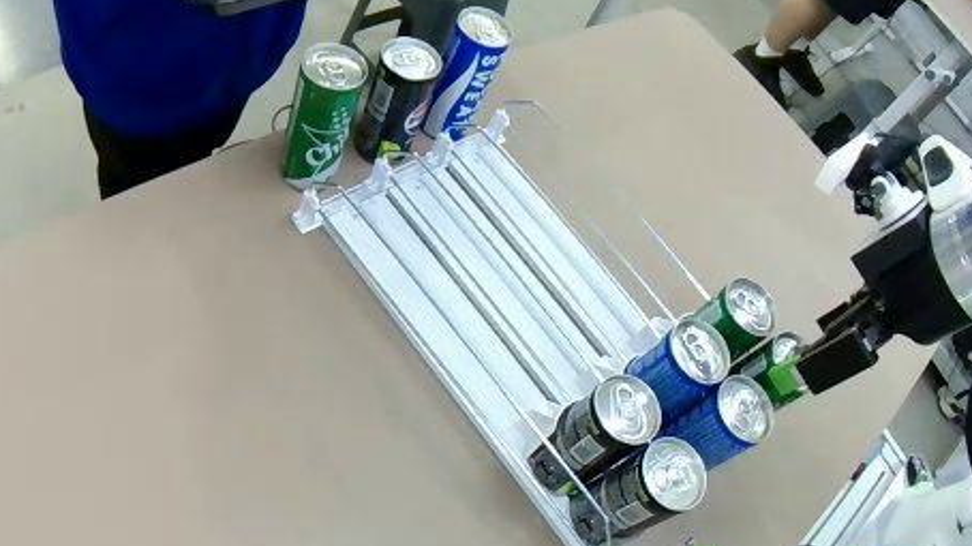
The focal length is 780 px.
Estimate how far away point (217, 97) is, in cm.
86.6
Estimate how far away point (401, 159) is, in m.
0.70
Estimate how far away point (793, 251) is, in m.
0.82
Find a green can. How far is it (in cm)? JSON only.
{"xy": [332, 71], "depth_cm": 56.2}
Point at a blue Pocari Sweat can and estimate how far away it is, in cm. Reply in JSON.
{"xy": [733, 420], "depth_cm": 51.0}
